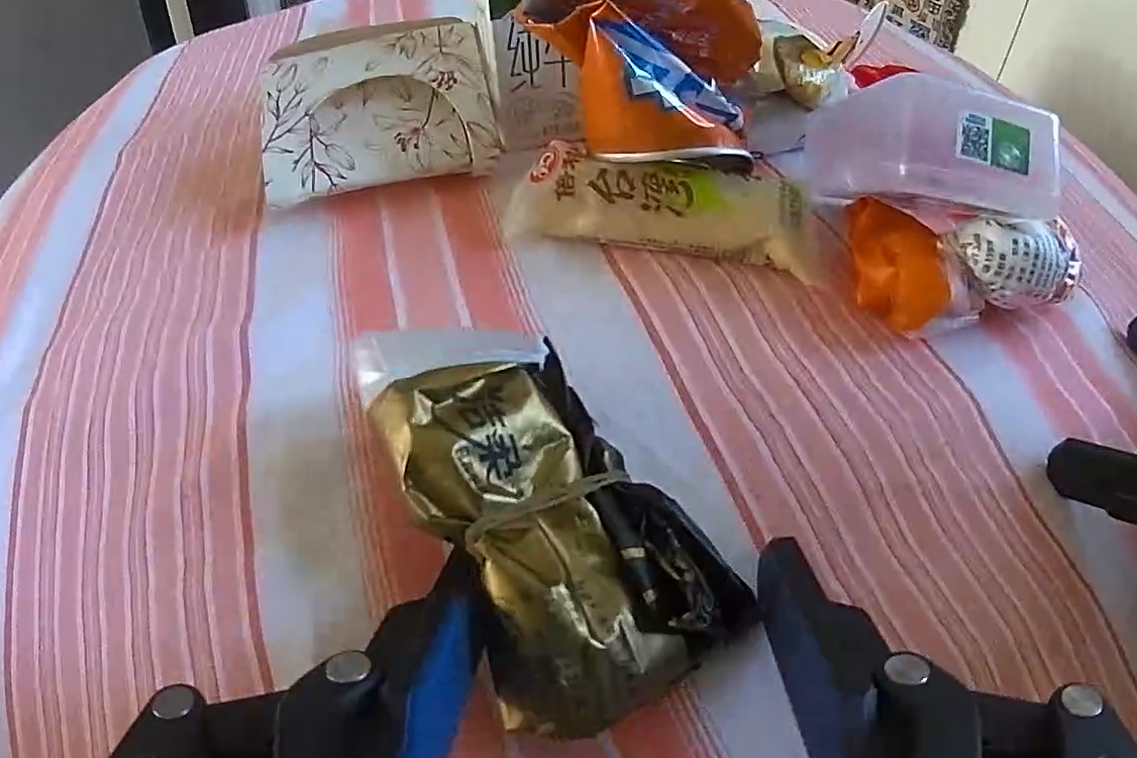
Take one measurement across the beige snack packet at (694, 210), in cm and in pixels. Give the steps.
Real span ≈ 10.1 cm
Endpoints: (516, 185), (825, 230)
Apparent span = √((825 − 516)² + (230 − 185)²) = 312 px
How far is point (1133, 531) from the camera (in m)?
0.148
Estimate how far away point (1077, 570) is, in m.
0.140
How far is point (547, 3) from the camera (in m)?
0.159
